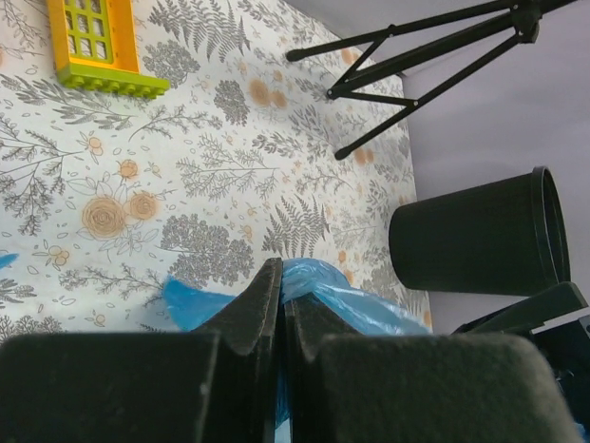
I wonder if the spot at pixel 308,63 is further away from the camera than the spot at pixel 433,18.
yes

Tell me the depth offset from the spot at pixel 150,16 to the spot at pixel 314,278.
-29.4 centimeters

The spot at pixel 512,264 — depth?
61.6 centimeters

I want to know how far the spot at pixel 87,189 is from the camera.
33.7 centimeters

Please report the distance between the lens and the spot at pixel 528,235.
58.9 centimeters

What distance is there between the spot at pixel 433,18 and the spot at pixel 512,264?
40.0 centimeters

